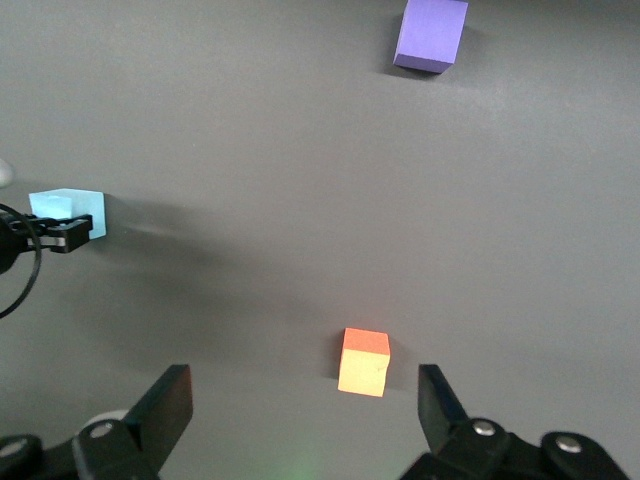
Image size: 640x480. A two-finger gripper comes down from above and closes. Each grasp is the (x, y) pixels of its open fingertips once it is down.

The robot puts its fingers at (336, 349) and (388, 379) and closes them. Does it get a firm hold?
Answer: Yes

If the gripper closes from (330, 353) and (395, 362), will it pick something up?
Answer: Yes

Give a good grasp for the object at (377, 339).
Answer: [[333, 356], [391, 365]]

